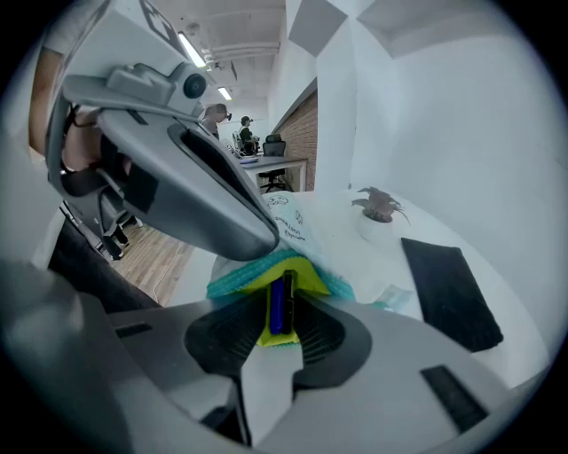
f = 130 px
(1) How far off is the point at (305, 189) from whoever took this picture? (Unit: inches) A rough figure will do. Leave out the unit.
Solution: 68
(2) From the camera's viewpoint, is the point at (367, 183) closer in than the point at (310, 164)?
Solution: Yep
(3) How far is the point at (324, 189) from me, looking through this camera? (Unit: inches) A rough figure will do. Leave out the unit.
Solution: 30
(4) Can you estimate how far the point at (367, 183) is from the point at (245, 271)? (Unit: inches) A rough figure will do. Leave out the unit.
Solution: 24
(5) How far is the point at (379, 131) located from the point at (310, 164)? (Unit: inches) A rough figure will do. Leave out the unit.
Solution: 45
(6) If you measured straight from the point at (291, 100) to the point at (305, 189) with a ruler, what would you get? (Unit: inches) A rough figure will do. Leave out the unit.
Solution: 46
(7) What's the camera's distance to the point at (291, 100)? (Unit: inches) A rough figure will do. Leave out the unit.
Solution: 52
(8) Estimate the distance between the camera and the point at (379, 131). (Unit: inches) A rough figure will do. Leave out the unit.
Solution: 15
